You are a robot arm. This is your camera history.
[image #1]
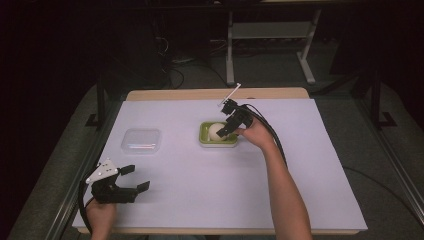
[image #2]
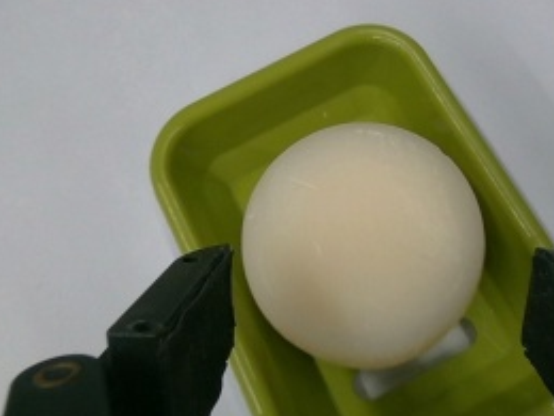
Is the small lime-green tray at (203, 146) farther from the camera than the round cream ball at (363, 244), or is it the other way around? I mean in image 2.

The small lime-green tray.

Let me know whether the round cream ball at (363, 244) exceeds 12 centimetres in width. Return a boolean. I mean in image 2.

False

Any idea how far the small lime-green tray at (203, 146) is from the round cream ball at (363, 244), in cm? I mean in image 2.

6.8 centimetres.

